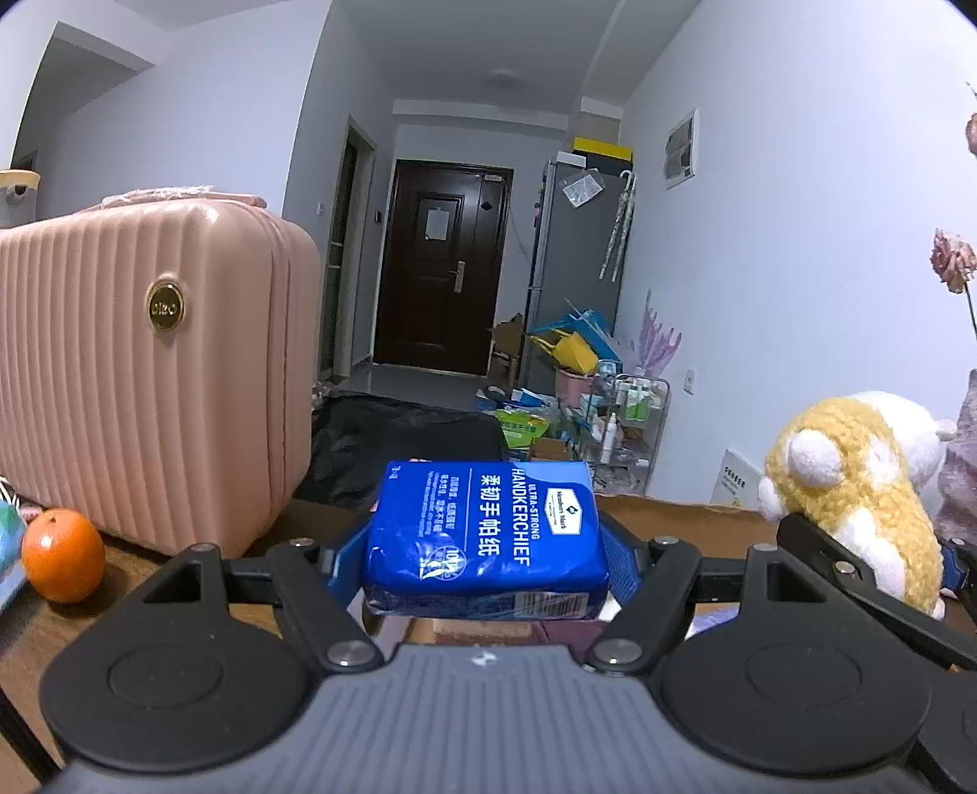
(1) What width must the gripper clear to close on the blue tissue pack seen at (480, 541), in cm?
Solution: 6.7
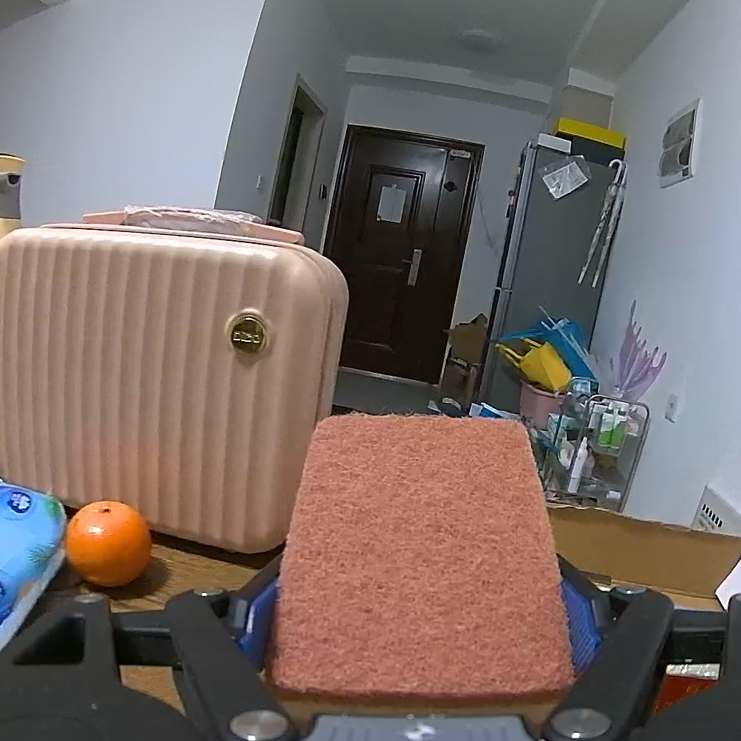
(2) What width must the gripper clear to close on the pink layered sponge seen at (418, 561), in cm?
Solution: 6.4
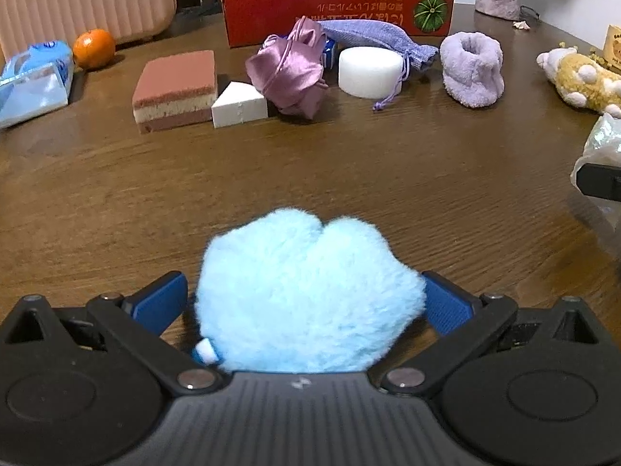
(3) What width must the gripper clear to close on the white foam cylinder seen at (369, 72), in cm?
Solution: 5.4
